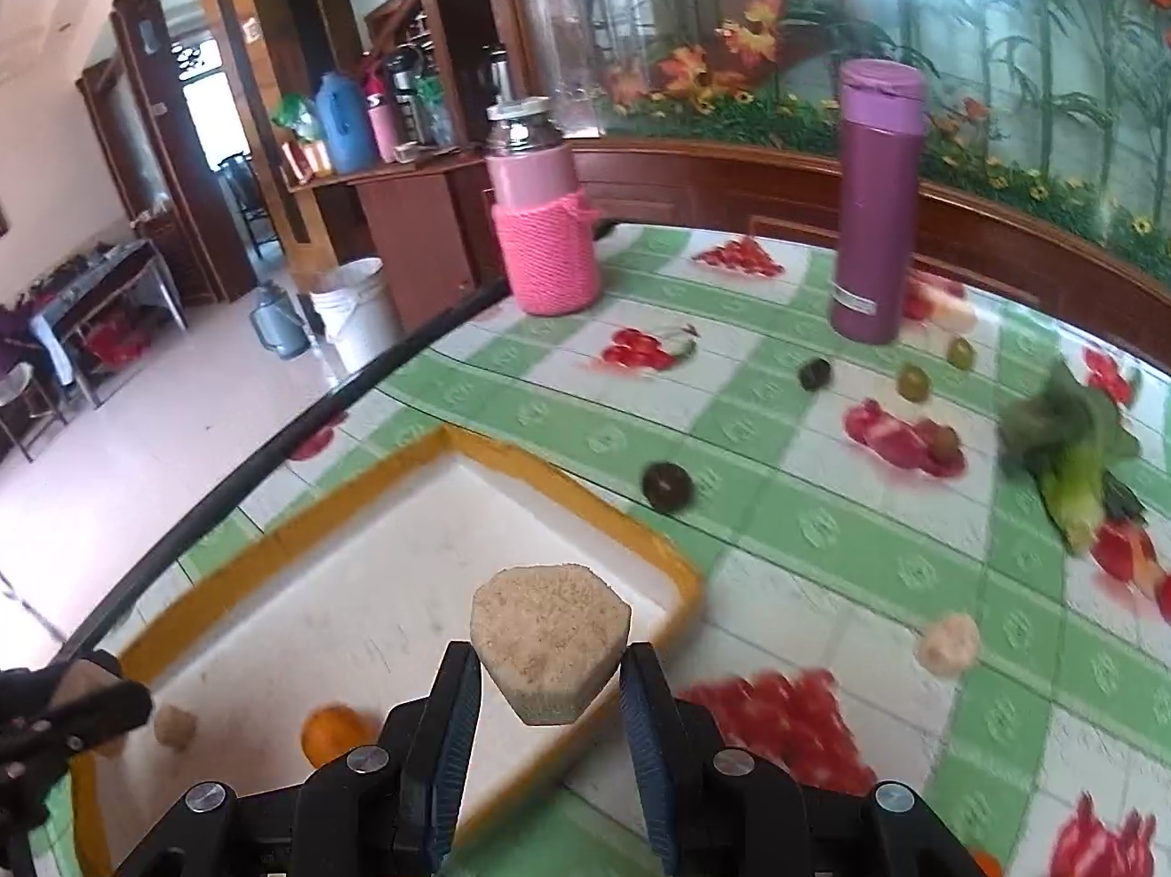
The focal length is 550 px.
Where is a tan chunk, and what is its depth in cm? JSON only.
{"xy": [550, 642], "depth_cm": 10.3}
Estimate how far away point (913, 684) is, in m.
0.192
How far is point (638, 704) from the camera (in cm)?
10.0
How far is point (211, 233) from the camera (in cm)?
277.8
